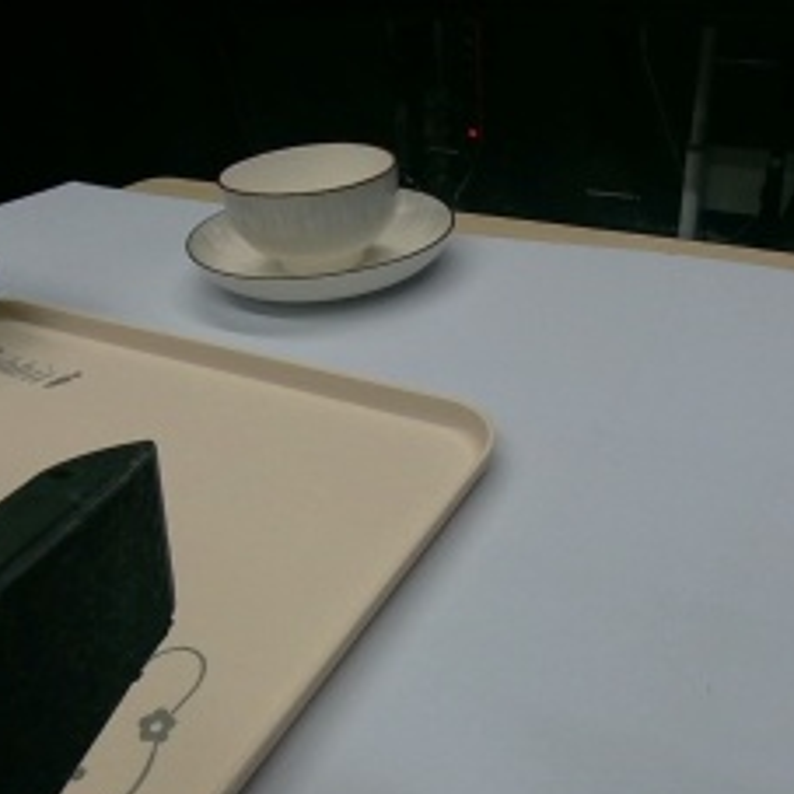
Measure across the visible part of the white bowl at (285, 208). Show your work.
Actual size ≈ 10.1 cm
Edge pixels: (234, 223), (395, 191)
Size in pixels = √((395 − 234)² + (223 − 191)²) = 164 px
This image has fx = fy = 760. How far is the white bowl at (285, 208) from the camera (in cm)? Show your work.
Depth = focal length × actual size / size in pixels = 760 × 10.1 / 164 = 46.8 cm
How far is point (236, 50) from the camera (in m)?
1.488
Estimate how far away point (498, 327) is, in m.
0.449
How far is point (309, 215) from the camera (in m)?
0.453
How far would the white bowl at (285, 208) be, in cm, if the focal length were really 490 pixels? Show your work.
Depth = focal length × actual size / size in pixels = 490 × 10.1 / 164 = 30.2 cm
